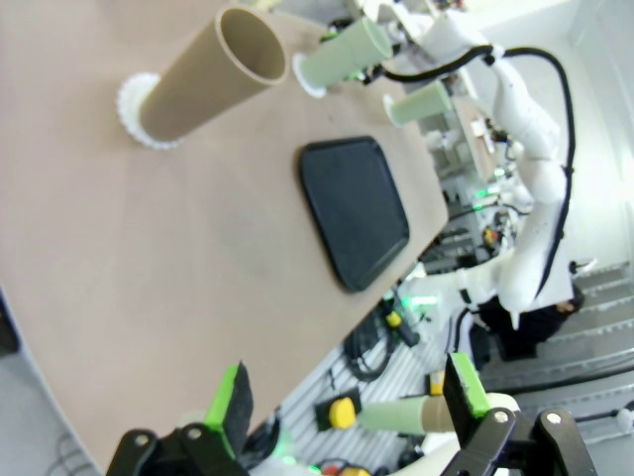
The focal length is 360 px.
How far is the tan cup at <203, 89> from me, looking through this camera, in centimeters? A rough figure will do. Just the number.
29

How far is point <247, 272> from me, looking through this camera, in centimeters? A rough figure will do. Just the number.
46

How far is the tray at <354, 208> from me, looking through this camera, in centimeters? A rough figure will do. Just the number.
67

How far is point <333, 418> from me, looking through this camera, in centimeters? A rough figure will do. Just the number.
69

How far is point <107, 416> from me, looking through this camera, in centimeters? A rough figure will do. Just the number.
27

